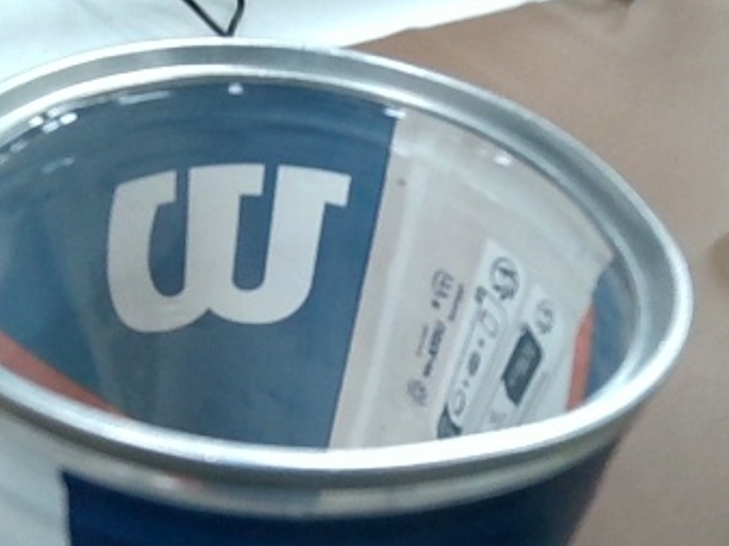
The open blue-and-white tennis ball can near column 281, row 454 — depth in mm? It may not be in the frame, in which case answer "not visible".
59
